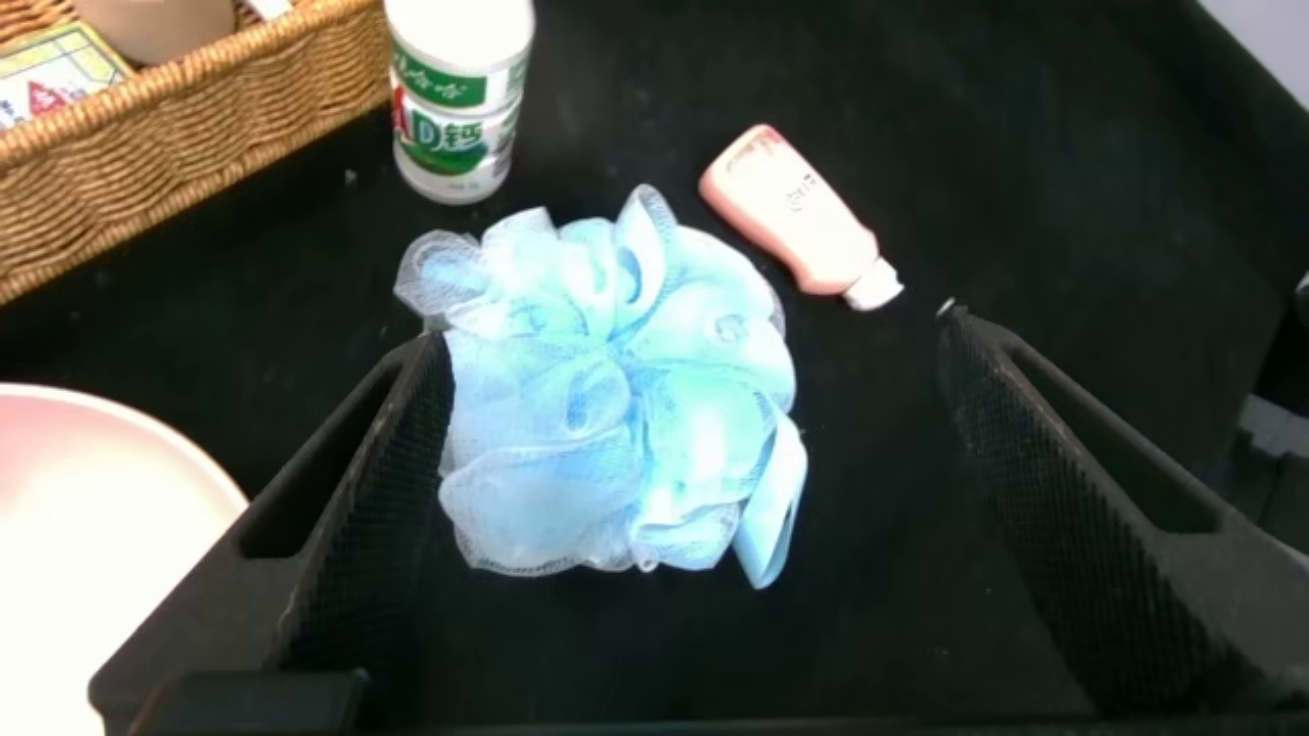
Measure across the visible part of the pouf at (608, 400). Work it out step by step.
Real size: about 11.7 cm
Opposite edges: (573, 223), (643, 569)
Size in the image = sqrt((643 - 573)^2 + (569 - 223)^2) = 353 px
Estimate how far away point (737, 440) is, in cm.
21.0
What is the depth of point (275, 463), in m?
0.25
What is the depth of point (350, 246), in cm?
28.4
